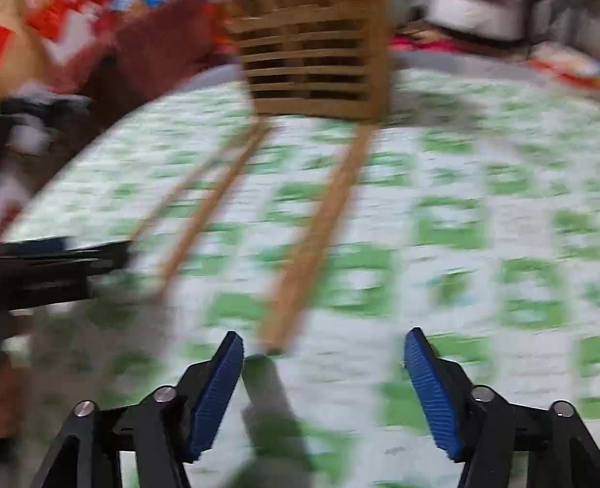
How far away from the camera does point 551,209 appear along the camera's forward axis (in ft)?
0.469

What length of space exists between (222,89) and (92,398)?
44.7cm

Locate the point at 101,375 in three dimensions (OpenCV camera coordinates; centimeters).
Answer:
(-11.3, 7.1, 12.8)

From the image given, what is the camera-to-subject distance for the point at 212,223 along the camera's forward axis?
19.2cm

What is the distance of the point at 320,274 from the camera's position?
0.149m

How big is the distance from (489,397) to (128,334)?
172 mm

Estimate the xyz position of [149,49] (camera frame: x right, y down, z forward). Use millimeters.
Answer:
(-839, -1052, 1206)

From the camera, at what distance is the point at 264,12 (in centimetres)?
24.0

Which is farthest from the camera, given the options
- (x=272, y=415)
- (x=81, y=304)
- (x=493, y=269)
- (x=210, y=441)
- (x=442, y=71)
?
(x=442, y=71)

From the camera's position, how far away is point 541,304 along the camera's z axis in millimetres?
107

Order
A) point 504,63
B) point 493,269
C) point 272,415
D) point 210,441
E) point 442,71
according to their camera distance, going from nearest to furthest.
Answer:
point 210,441, point 272,415, point 493,269, point 442,71, point 504,63

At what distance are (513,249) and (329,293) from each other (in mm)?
104

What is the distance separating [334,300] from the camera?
0.137 meters

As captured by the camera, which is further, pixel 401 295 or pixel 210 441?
pixel 401 295

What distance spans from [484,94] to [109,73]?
1.974 m

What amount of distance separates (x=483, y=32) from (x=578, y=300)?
0.617 m

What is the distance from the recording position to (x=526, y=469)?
6.3cm

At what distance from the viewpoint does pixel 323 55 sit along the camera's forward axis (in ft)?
0.719

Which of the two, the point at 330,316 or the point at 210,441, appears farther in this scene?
the point at 330,316

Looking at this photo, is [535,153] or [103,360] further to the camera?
[535,153]

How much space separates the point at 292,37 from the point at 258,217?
0.169 meters

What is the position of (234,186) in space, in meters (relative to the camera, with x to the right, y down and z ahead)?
(-0.049, -0.043, 0.216)

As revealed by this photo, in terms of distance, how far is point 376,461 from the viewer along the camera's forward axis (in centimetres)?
8.5
